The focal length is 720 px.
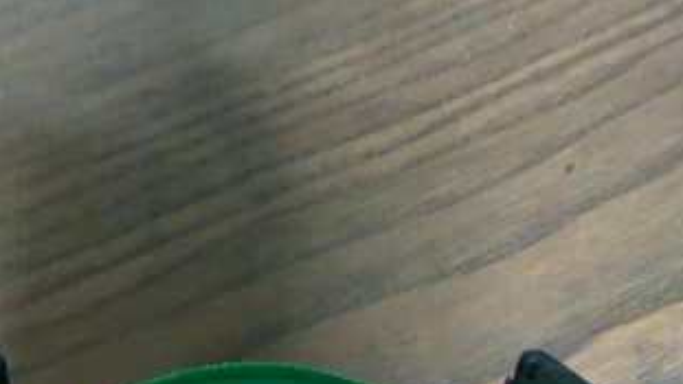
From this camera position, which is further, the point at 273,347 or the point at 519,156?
the point at 519,156

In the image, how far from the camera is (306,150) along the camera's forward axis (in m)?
0.18

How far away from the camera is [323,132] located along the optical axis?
179mm

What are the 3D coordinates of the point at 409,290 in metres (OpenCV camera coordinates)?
(0.015, 0.023, 0.171)

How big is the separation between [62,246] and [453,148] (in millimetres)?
98

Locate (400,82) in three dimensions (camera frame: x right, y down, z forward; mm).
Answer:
(15, -29, 187)

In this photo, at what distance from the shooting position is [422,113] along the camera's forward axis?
0.608ft

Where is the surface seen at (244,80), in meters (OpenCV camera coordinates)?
(-0.025, -0.029, 0.181)

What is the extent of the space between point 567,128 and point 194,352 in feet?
0.36

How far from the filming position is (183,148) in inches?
6.79

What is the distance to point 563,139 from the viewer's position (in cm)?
18.9

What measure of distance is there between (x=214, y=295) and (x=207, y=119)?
4.4cm

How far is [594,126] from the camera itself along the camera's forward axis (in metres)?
0.19

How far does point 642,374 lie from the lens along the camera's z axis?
0.571 ft

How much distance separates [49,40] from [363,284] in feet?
0.33

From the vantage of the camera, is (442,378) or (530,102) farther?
(530,102)

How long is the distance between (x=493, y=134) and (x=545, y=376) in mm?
105

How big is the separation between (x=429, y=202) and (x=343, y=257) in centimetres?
2.5

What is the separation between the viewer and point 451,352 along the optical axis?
168 millimetres

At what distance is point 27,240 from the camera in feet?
0.52

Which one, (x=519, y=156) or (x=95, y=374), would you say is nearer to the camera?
(x=95, y=374)
